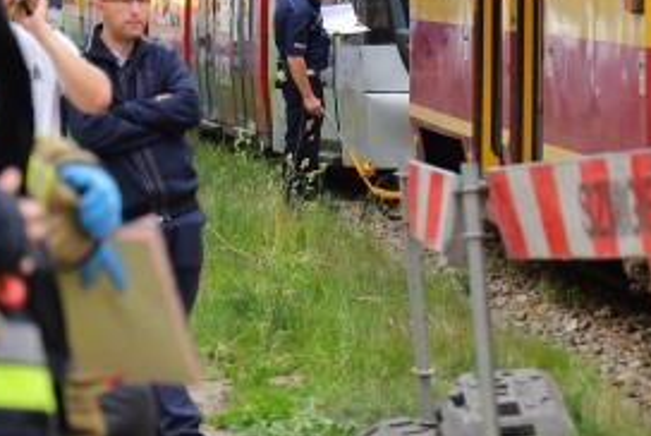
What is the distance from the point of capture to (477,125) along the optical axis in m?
27.9

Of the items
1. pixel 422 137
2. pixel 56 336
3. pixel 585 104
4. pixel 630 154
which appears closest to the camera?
pixel 56 336

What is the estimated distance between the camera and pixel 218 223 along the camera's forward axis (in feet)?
93.2

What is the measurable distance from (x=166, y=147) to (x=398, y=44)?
1769 centimetres

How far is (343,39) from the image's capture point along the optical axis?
34.4 m

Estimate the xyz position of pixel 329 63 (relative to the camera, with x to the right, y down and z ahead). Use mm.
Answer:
(25, -1067, 34803)

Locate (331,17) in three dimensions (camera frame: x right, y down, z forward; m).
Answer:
(0.04, -1.32, 33.23)

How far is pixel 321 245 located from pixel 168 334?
19008mm

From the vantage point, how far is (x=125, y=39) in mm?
16169

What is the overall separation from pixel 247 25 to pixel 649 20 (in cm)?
2156

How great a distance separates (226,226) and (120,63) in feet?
40.0

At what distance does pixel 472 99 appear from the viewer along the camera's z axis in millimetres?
27935

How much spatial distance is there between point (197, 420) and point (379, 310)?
6.47m

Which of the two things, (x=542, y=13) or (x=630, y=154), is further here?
(x=542, y=13)

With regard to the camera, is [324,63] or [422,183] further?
[324,63]

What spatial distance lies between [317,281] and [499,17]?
4.02 m

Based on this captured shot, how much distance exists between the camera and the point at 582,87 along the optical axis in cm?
2285

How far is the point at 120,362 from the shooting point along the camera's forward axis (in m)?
7.87

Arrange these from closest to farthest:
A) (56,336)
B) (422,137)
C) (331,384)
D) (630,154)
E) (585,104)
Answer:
(56,336), (630,154), (331,384), (585,104), (422,137)

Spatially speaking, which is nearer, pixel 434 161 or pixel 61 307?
pixel 61 307

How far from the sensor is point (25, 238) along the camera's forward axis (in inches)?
280

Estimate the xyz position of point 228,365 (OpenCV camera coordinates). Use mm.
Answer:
(-402, 610, 20913)

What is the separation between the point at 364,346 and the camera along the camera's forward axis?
67.4ft
